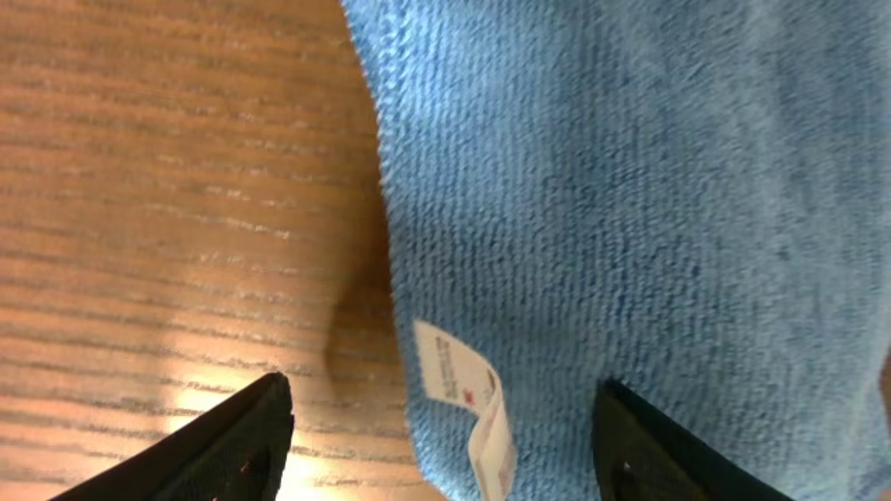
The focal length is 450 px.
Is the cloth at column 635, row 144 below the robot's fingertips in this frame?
No

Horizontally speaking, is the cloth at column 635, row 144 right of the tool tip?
Yes

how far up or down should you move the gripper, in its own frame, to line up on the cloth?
5.1 centimetres up

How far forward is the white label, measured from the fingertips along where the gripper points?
1.2 centimetres

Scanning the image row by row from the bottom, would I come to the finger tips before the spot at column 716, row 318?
Yes

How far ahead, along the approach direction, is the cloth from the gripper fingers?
2.7 centimetres

